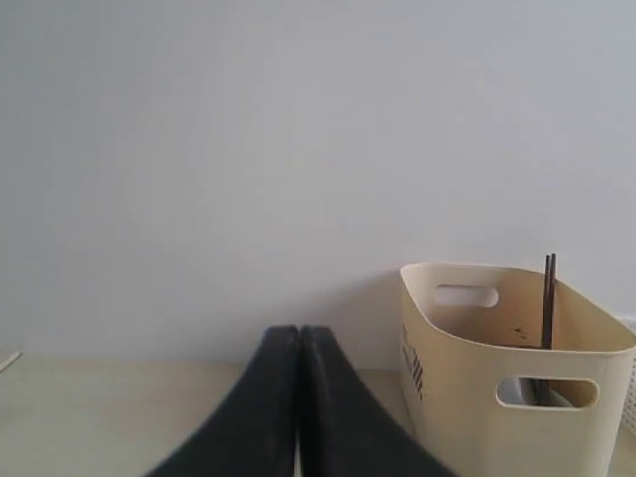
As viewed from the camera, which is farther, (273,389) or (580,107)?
(580,107)

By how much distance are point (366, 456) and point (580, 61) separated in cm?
64.0

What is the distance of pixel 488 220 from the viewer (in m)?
0.659

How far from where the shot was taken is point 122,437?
21.31 inches

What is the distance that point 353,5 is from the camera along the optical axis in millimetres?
584

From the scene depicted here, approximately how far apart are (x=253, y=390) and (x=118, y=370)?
636 millimetres

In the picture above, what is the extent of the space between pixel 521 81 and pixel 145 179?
42.7 centimetres

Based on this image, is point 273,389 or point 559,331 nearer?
point 273,389

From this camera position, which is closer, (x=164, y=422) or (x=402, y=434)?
(x=402, y=434)

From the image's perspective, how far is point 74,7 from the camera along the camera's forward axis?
576 mm

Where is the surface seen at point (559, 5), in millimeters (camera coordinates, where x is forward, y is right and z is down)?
(593, 251, -243)

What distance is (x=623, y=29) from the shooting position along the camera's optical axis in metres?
0.602

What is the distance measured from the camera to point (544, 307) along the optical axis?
2.029ft

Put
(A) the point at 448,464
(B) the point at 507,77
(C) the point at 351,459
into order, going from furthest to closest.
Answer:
(B) the point at 507,77 → (A) the point at 448,464 → (C) the point at 351,459

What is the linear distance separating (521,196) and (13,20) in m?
0.583

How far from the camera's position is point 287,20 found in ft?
1.925

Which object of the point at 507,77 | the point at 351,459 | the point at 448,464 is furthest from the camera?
the point at 507,77

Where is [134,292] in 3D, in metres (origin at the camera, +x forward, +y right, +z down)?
(0.669, -0.218, 0.065)

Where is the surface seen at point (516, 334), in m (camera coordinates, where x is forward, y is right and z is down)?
(0.687, 0.234, 0.113)

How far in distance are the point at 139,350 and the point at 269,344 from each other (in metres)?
0.633

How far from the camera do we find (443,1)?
587 millimetres

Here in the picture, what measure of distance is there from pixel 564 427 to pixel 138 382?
437mm

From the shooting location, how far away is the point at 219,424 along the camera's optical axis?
0.258 feet
